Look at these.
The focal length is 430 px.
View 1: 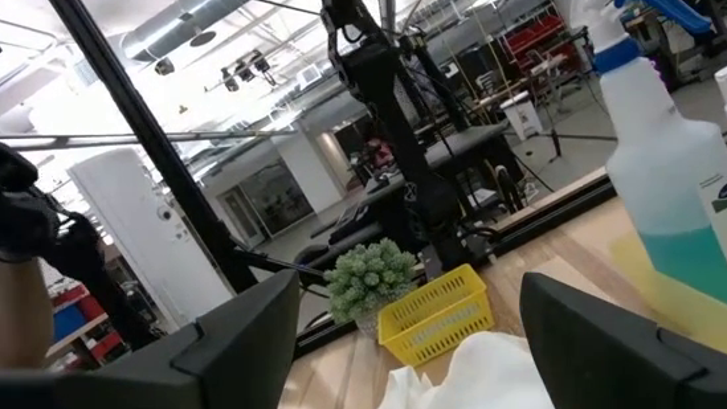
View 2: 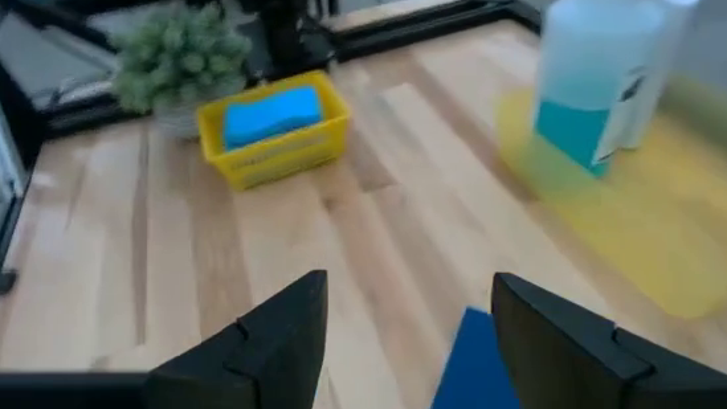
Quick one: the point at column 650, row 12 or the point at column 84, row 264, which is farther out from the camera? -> the point at column 84, row 264
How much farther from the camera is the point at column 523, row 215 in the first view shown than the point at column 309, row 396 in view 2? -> 72.4 cm
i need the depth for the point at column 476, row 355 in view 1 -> 42.0 cm
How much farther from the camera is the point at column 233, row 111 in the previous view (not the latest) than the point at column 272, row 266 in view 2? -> 470.3 cm
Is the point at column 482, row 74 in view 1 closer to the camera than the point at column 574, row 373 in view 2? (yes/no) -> no
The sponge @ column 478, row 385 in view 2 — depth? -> 28.3 cm
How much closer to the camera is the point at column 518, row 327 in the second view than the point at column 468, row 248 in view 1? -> 66.9 cm
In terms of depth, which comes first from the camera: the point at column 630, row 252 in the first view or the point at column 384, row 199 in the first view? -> the point at column 630, row 252 in the first view
